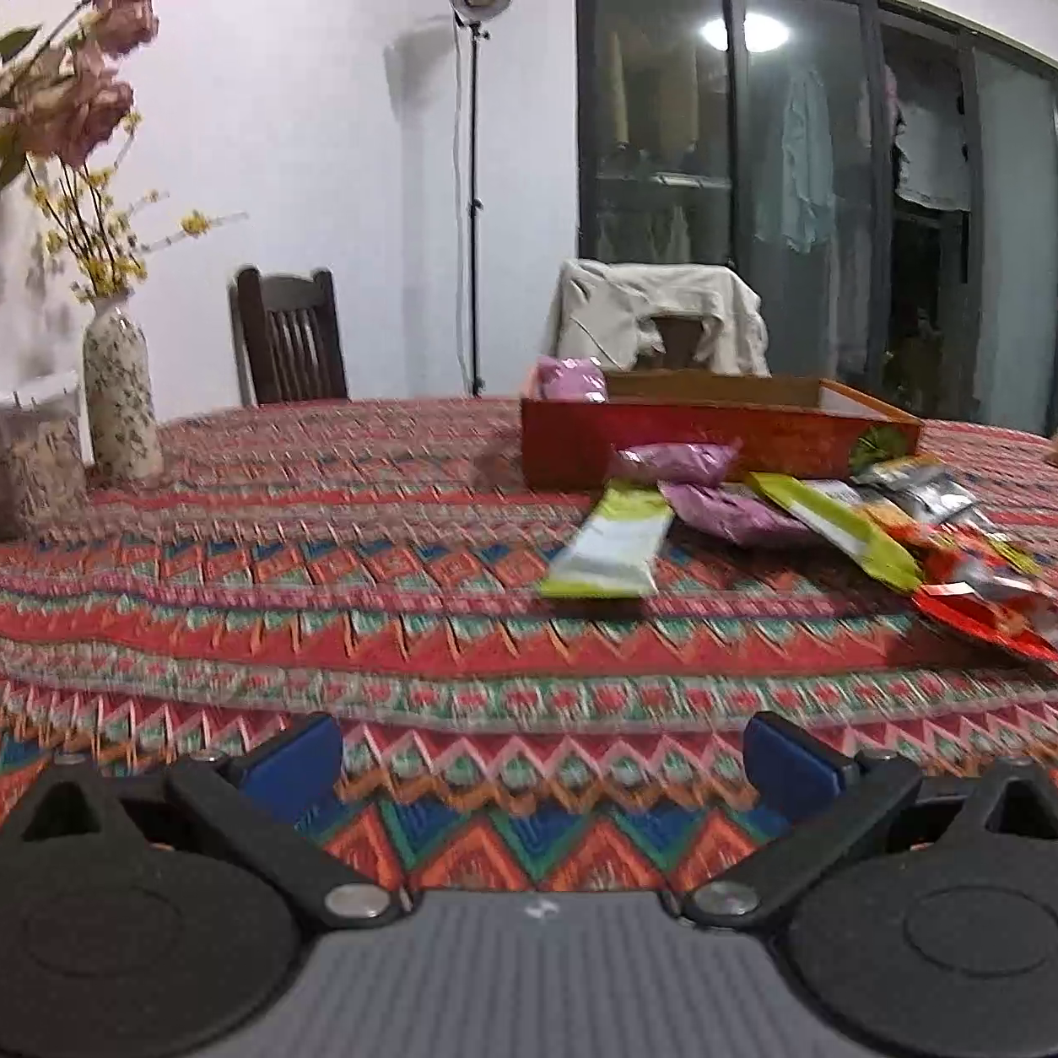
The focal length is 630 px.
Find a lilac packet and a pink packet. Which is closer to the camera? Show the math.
Lilac packet: pixel (565, 379), depth ≈ 61.3 cm
Pink packet: pixel (677, 462), depth ≈ 40.2 cm
Comparison: 40.2 < 61.3
Answer: pink packet
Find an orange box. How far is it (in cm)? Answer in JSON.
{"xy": [809, 428], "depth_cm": 44.5}
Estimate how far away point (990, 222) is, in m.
1.804
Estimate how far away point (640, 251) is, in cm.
208.9
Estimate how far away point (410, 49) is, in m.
1.578
